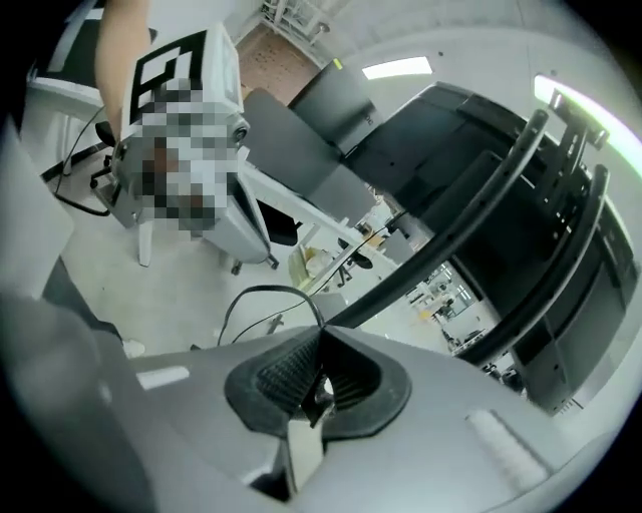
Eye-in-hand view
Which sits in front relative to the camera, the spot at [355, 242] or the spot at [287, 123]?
The spot at [287, 123]
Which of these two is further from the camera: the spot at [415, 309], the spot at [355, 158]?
The spot at [415, 309]
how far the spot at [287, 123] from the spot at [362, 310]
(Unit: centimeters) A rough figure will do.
61 cm
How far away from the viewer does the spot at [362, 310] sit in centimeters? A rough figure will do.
30 cm
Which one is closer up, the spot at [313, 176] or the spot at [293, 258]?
The spot at [313, 176]
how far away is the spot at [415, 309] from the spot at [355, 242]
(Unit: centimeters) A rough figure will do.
394 cm
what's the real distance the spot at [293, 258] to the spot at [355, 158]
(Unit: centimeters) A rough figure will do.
113 cm
